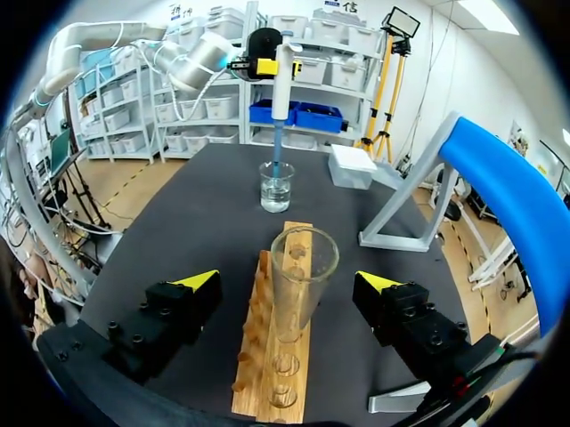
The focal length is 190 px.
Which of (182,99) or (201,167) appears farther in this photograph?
(182,99)

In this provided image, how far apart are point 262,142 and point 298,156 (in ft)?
4.37

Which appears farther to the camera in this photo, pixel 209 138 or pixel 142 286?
pixel 209 138

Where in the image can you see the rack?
[254, 357]

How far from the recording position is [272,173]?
36.4 centimetres

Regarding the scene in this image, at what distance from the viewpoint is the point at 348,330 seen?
0.20 meters

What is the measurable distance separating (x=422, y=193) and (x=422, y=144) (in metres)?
0.68

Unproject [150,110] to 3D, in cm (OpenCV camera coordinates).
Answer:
(-199.4, -140.2, 190.0)

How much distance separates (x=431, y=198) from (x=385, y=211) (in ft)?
7.06

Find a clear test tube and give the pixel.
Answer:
(302,285)

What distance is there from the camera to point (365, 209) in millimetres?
404

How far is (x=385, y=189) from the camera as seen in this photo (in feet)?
1.57

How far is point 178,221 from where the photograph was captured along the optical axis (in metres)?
0.33

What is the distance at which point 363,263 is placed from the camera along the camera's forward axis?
29.2 cm

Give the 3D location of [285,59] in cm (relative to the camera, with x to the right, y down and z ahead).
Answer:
(-0.5, -20.6, 20.1)

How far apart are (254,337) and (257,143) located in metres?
1.78

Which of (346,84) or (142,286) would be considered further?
(346,84)

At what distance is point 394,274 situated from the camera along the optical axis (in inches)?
10.78

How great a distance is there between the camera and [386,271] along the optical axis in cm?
27.8
